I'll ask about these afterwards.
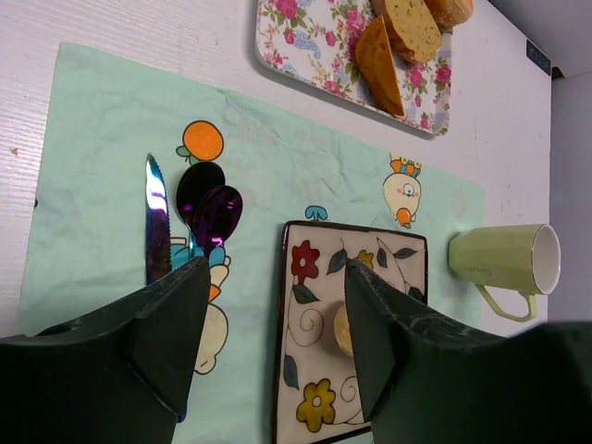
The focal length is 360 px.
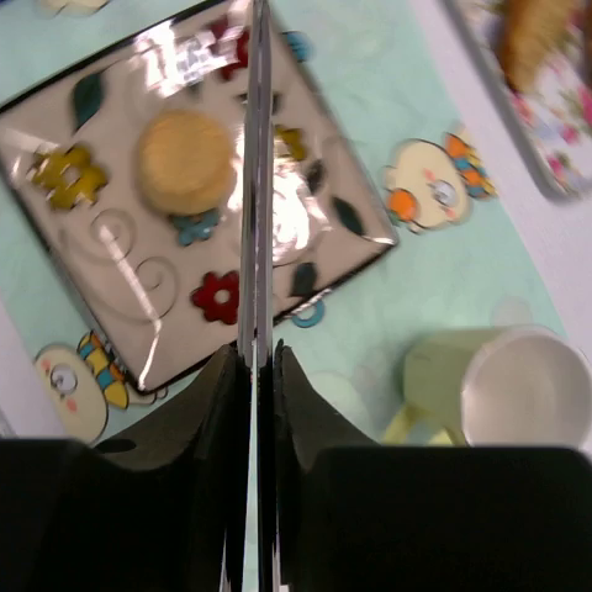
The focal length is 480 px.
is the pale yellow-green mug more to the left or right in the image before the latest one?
right

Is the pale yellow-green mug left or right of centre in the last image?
right

